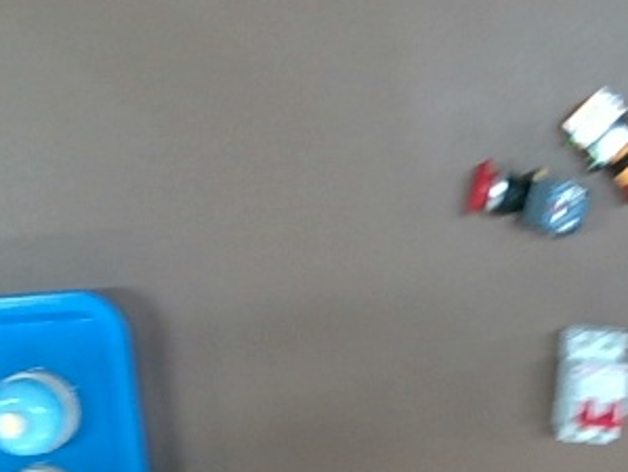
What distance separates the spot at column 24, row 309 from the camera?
24.1 inches
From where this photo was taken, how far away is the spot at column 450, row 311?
23.4 inches
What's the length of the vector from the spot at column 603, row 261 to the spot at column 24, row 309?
16.7 inches
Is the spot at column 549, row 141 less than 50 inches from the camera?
yep
